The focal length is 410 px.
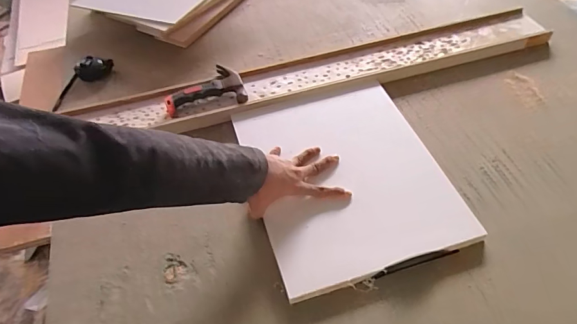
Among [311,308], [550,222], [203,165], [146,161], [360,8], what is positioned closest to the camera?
[146,161]

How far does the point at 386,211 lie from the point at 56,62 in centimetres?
89.4

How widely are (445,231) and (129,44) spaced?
32.94 inches

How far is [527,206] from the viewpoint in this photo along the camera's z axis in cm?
65.4

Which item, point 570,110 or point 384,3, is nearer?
point 570,110

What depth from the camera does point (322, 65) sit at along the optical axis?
87.8cm

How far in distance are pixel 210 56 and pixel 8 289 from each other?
1137mm

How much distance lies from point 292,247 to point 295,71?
414mm

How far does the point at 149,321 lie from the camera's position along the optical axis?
573mm

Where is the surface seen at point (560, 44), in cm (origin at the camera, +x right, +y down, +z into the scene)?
(58.2, -25.1, 87.6)

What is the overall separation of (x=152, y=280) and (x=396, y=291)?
1.168 ft

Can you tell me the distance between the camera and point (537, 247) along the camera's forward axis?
1.990ft

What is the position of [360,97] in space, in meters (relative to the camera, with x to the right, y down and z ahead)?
(0.141, -0.127, 0.807)

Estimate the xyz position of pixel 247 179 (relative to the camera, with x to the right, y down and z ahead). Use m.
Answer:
(-0.057, 0.025, 0.569)

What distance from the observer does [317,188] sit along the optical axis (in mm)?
663

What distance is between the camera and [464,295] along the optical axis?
0.572 meters

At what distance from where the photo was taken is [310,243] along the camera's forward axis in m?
0.616

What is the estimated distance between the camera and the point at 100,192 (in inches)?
15.93

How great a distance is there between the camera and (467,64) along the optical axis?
2.857ft

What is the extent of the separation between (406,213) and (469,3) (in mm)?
651

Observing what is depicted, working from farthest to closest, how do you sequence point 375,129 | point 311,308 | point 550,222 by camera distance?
point 375,129, point 550,222, point 311,308

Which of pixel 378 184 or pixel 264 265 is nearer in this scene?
pixel 264 265

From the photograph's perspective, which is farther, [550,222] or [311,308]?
[550,222]
